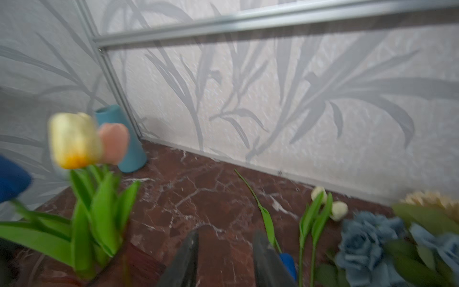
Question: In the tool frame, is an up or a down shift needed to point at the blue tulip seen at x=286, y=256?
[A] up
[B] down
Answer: B

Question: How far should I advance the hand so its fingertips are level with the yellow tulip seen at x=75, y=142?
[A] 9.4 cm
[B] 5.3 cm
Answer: B

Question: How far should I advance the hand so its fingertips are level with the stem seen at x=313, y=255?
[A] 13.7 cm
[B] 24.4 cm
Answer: A

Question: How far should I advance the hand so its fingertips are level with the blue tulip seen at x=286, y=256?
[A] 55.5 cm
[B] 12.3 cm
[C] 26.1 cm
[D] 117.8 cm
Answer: B

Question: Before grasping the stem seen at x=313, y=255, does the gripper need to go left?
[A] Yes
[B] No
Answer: B

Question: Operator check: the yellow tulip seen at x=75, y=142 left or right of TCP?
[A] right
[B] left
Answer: B

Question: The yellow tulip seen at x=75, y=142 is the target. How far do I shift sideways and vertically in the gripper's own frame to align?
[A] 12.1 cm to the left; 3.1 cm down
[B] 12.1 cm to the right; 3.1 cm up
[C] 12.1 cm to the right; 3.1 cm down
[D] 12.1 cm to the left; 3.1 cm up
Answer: D

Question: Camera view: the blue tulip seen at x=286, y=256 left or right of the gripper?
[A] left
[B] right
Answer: B

